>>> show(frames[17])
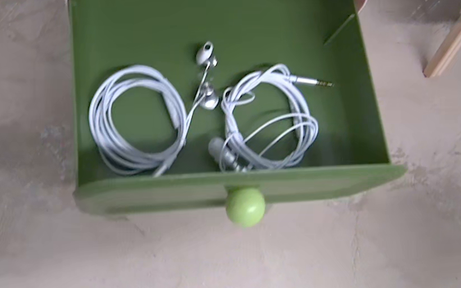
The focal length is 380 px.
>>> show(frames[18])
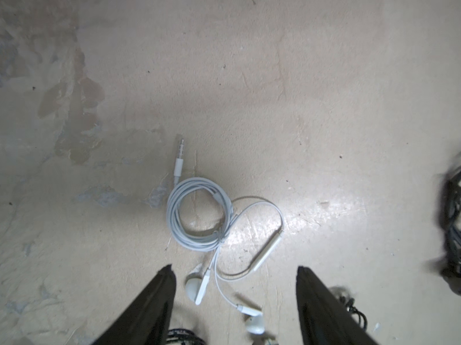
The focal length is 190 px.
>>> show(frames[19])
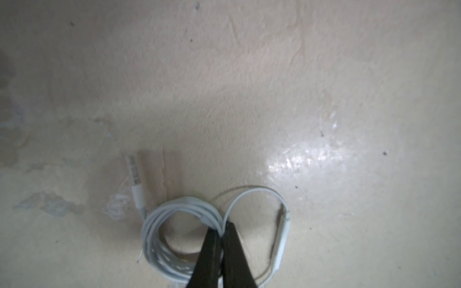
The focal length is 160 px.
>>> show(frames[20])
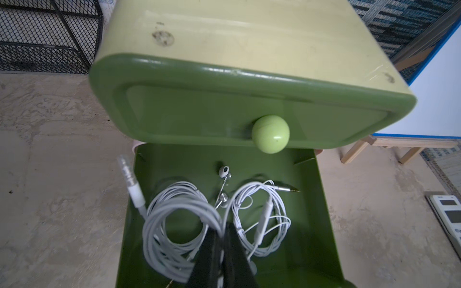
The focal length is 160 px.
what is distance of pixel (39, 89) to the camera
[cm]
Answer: about 28.1 cm
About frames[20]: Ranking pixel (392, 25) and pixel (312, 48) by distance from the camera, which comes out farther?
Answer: pixel (392, 25)
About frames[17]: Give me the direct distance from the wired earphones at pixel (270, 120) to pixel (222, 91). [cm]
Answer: about 4.0 cm
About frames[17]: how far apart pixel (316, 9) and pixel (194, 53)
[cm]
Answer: about 10.2 cm
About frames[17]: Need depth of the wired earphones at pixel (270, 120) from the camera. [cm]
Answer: about 28.2 cm
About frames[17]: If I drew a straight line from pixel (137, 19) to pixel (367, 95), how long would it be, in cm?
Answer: about 16.4 cm
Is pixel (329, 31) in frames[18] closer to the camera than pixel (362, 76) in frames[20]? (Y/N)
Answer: N
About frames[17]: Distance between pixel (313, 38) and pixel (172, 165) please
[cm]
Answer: about 14.5 cm
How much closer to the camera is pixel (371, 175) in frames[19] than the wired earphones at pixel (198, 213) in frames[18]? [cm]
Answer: 6.7 cm
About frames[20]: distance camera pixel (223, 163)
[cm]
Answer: about 19.8 cm
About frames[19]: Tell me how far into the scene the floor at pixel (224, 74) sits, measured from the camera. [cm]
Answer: about 7.2 cm
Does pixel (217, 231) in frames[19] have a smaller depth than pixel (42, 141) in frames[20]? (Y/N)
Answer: Y
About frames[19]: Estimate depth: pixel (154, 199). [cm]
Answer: about 8.9 cm
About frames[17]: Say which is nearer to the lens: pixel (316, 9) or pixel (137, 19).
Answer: pixel (137, 19)
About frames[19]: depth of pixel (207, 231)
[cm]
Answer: about 9.1 cm
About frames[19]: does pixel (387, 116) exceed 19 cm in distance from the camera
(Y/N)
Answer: N
